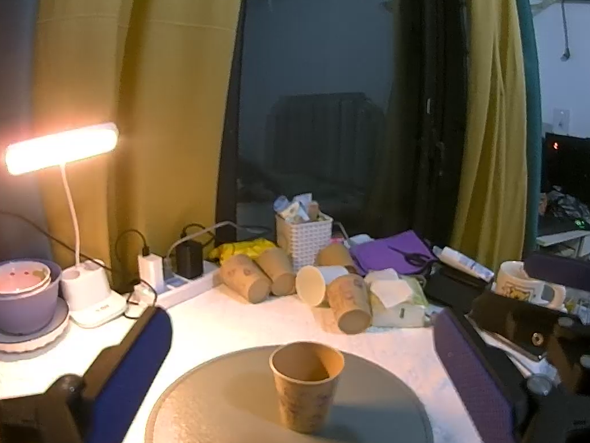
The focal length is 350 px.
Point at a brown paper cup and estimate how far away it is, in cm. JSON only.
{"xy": [348, 295], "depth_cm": 53.4}
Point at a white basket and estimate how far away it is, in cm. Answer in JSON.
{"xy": [300, 240], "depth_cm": 71.7}
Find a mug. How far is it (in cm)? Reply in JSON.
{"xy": [512, 281], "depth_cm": 52.6}
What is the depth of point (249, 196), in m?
0.827
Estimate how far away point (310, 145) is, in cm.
95.4
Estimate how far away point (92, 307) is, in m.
0.503
